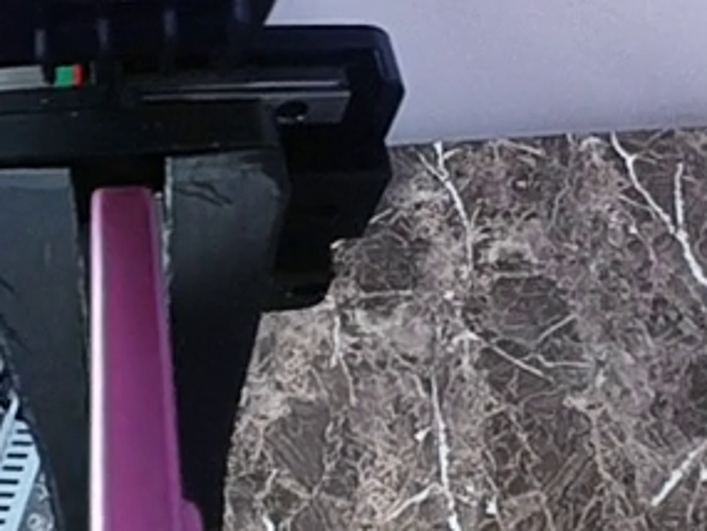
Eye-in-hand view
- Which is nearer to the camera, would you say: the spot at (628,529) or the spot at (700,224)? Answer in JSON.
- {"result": "spot at (628,529)"}
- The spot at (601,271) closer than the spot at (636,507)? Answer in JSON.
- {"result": false}
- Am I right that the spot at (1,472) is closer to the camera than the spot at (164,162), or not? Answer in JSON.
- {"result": false}
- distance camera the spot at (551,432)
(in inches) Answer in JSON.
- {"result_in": 21.4}
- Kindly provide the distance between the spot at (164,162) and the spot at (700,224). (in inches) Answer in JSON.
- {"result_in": 24.0}
